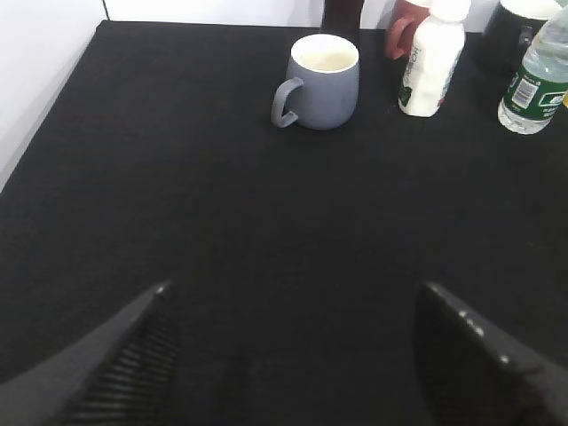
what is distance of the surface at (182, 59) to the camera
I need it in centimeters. about 60.7 centimeters
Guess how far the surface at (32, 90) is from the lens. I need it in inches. about 24.3 inches
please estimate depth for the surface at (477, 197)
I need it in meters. about 0.455 meters
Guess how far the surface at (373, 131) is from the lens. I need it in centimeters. about 51.9 centimeters
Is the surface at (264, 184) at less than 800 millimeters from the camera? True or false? true
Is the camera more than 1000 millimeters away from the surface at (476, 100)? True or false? false
